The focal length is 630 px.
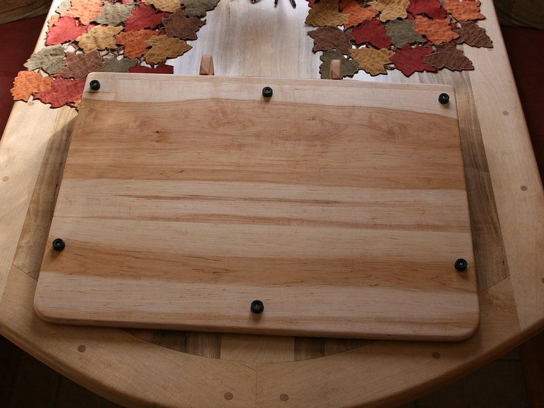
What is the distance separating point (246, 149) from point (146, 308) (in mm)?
399

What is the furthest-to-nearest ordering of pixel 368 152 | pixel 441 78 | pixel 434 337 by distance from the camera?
pixel 441 78 > pixel 368 152 > pixel 434 337

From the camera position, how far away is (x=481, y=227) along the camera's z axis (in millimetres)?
1306

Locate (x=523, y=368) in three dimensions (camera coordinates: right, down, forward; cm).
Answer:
(76, 50, 191)

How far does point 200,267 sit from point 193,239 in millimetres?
60

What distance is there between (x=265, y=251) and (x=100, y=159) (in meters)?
0.41

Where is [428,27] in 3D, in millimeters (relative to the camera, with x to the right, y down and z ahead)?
(418, -472, 1685)

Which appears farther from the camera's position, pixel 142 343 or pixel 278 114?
pixel 278 114

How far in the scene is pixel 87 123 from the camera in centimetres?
137

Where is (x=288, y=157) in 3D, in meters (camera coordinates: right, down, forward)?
(0.04, -0.10, 1.32)

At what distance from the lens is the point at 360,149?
133cm

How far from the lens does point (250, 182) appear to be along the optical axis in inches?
50.6

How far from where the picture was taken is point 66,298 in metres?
1.16

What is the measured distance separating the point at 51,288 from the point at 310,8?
3.47 ft

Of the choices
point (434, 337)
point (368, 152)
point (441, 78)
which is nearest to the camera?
point (434, 337)

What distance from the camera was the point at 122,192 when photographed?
4.18 ft

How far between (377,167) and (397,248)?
191 mm

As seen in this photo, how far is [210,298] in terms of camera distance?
116cm

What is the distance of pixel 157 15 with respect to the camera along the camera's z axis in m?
1.72

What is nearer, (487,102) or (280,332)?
(280,332)

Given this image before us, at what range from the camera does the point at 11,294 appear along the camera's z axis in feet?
4.00

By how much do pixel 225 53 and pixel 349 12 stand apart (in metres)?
0.37
